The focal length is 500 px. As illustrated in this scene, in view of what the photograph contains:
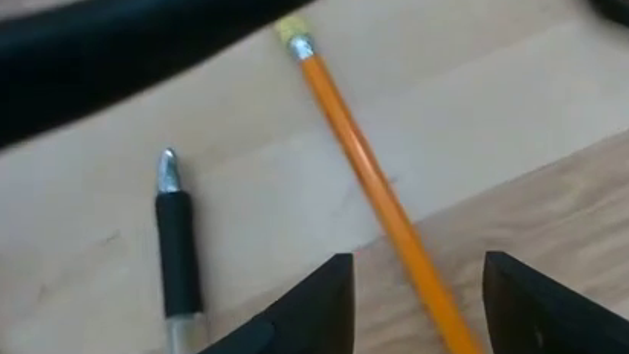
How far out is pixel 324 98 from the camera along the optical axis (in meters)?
0.171

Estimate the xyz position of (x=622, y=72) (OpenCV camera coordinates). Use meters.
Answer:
(0.104, -0.036, 0.156)

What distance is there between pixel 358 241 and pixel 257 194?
1.50 inches

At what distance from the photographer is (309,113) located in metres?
0.175

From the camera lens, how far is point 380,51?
0.176m

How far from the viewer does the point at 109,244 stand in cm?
17.7

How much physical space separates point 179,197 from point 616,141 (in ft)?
0.474

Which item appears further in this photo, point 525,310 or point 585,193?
point 585,193

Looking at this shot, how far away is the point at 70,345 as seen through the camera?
0.560 feet

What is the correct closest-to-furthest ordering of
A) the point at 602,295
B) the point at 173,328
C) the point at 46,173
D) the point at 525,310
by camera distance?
the point at 525,310 → the point at 602,295 → the point at 173,328 → the point at 46,173

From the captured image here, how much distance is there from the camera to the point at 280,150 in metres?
0.174

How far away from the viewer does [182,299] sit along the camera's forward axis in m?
0.158

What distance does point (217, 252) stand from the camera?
16.9cm

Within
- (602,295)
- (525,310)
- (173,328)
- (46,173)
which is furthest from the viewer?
(46,173)

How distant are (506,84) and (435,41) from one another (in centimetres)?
2.9

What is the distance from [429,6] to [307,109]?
58 mm

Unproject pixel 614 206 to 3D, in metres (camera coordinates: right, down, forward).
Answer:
(0.095, 0.009, 0.146)

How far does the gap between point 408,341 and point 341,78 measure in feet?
0.300

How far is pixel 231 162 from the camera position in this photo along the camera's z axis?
0.577 ft

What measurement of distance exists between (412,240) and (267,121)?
0.216 ft

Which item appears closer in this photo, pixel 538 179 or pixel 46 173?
pixel 538 179

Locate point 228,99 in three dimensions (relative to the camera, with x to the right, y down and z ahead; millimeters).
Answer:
(-30, -27, 182)
